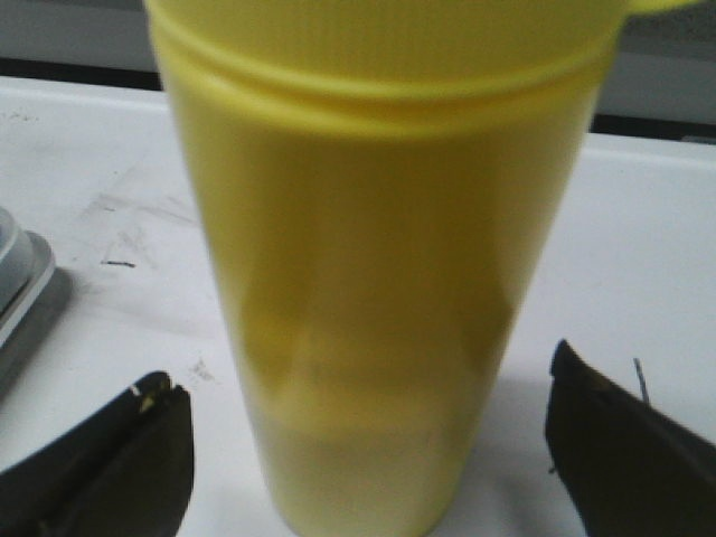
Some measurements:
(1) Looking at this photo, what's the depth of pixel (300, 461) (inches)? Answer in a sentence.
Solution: The range from the camera to pixel (300, 461) is 5.0 inches.
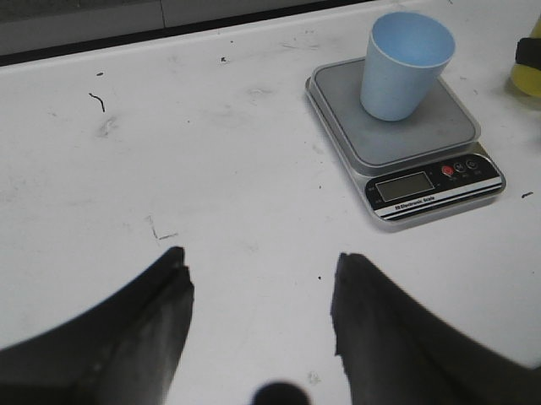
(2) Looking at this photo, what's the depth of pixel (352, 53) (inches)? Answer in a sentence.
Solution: The range from the camera to pixel (352, 53) is 21.3 inches.
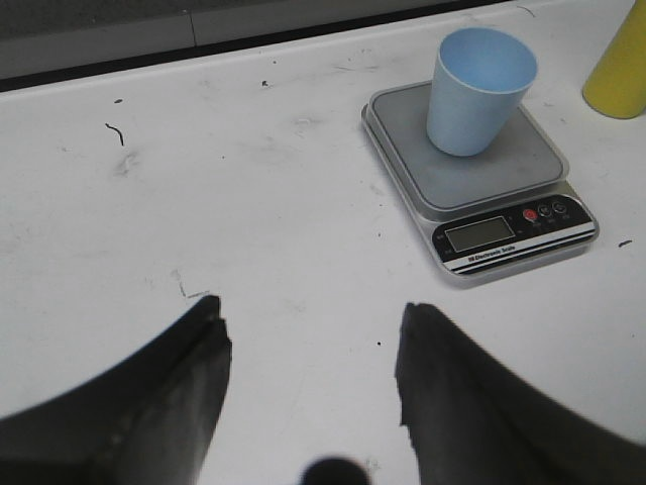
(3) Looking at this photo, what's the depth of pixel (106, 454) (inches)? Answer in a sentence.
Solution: The range from the camera to pixel (106, 454) is 2.4 inches.
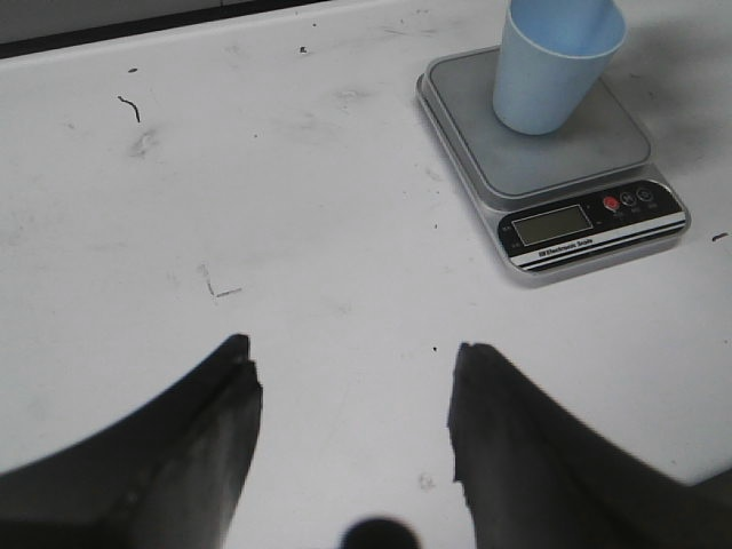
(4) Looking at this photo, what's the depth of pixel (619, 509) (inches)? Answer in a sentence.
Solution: The range from the camera to pixel (619, 509) is 2.6 inches.
